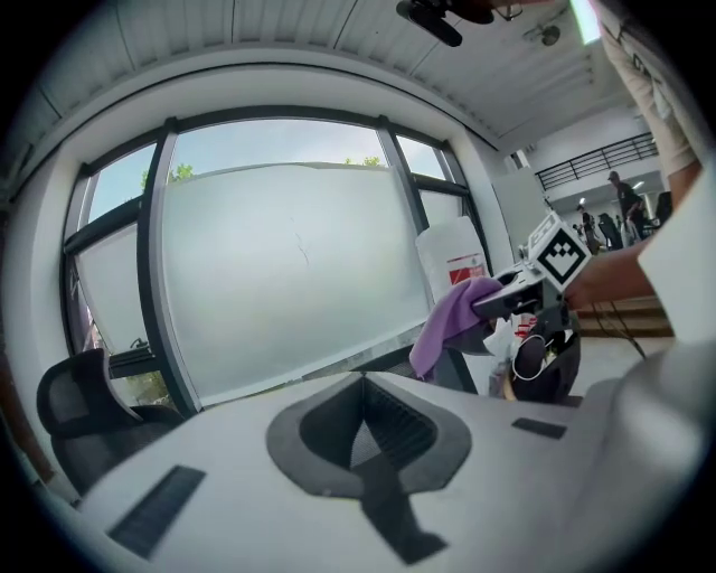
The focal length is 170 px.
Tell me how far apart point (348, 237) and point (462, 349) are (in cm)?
91.6

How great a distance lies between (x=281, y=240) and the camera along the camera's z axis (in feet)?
2.875

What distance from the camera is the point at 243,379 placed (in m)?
0.730

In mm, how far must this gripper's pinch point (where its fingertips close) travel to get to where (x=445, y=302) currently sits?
217

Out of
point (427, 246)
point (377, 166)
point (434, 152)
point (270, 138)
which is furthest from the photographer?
point (434, 152)

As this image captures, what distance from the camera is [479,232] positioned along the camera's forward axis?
1.581 m

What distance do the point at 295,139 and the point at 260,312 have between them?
121.6 centimetres

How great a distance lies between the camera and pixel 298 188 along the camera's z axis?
93.0 cm

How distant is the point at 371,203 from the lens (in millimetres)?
1129

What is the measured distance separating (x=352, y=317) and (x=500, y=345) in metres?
0.776

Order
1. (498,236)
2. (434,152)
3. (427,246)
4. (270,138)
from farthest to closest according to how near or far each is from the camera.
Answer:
(434,152) > (498,236) > (270,138) > (427,246)

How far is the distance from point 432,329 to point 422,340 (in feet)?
0.085

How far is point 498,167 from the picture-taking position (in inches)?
63.81

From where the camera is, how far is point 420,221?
118.3 centimetres

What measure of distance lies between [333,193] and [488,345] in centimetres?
116.4

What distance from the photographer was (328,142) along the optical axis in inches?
41.51

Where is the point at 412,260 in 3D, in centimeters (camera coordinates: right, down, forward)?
(39.9, -18.4, 122.9)

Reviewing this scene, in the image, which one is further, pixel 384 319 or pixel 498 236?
pixel 498 236

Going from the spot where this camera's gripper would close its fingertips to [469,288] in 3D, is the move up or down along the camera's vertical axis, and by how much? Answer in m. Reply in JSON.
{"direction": "up", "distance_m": 0.047}

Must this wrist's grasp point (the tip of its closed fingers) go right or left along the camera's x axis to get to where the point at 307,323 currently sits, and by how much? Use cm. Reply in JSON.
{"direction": "left", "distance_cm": 29.6}

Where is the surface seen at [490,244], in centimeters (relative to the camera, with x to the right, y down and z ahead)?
(141.1, -43.1, 151.8)

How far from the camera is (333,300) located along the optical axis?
97.0 centimetres

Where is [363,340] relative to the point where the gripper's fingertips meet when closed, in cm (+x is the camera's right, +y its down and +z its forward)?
(1.6, 29.9, 91.3)

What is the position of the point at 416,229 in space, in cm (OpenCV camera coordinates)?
(44.5, -42.3, 123.2)

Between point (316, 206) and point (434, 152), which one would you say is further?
point (434, 152)

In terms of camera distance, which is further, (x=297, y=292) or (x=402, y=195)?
(x=402, y=195)

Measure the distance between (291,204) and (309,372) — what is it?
986mm
